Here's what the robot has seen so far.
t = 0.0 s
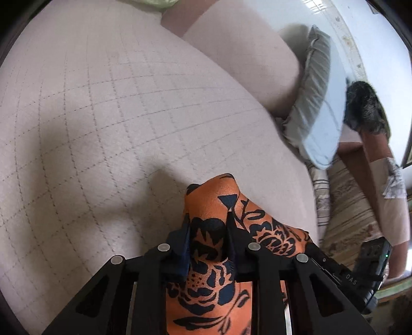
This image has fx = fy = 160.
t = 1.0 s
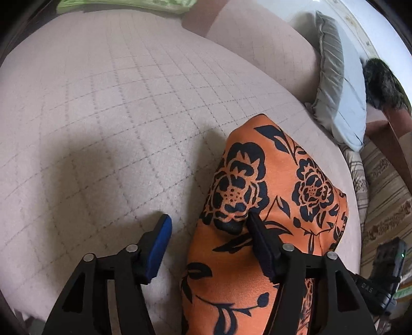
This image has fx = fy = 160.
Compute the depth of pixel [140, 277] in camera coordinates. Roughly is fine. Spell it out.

Six centimetres

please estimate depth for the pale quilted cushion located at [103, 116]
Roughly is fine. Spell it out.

Thirteen centimetres

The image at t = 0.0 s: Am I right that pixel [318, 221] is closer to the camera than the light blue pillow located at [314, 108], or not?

No

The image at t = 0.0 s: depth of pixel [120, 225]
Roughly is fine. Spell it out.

Thirteen centimetres

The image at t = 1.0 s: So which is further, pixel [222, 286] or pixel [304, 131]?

Pixel [304, 131]

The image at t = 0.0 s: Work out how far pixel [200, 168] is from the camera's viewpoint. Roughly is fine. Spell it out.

Twenty-one centimetres

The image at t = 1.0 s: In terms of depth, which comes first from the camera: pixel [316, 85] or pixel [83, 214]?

Pixel [83, 214]

